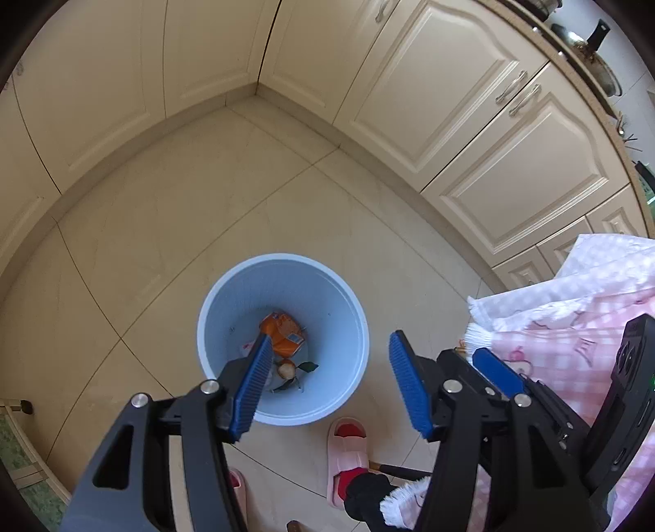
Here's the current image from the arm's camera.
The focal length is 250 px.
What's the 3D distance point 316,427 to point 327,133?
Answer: 96.9 cm
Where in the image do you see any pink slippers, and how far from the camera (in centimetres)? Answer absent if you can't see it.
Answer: 348,450, 46.8 cm
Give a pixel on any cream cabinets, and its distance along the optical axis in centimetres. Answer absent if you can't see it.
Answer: 462,102, 50.3 cm
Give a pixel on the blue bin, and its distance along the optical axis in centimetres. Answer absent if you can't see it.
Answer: 353,303, 37.7 cm
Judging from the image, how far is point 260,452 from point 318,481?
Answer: 16.4 cm
